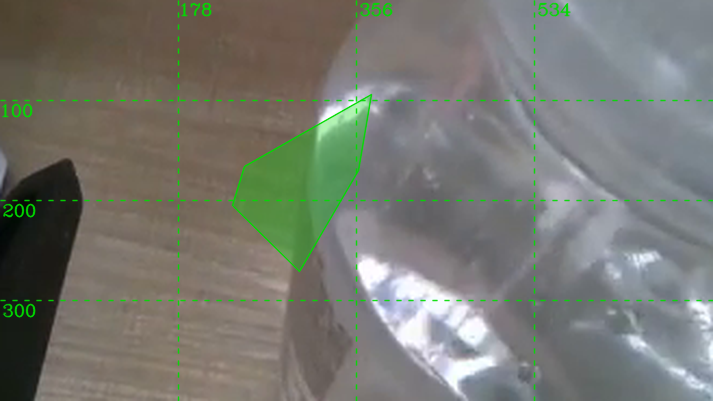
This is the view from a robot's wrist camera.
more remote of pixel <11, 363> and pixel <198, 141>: pixel <198, 141>
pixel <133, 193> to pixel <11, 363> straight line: 5.6 inches
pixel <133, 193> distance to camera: 8.9 inches
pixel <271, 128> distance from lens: 9.6 inches
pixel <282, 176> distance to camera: 9.3 inches
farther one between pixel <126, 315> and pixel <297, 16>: pixel <297, 16>
